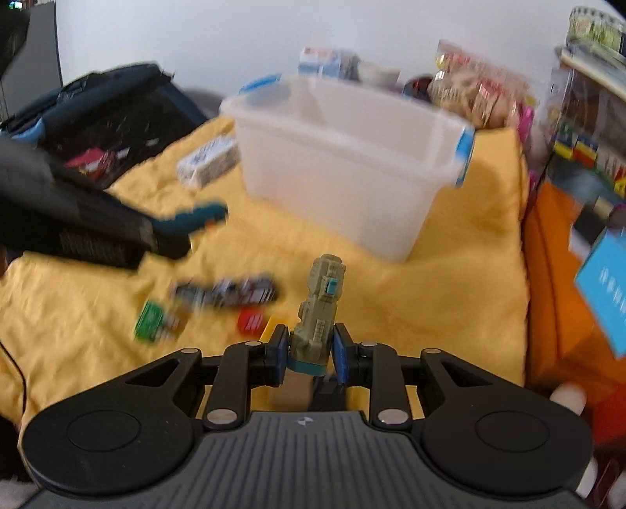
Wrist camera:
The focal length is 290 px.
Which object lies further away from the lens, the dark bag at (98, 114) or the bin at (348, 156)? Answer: the dark bag
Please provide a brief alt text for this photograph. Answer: A black gripper holds a small greenish toy-like object above a yellow cloth, with an open translucent white container behind it.
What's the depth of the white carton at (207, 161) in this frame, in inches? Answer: 15.9 inches
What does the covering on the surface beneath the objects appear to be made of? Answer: It appears to be made of soft, wrinkled fabric.
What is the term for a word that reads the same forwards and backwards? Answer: A palindrome
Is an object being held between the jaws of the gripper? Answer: Yes, the gripper is holding an object between its jaws.
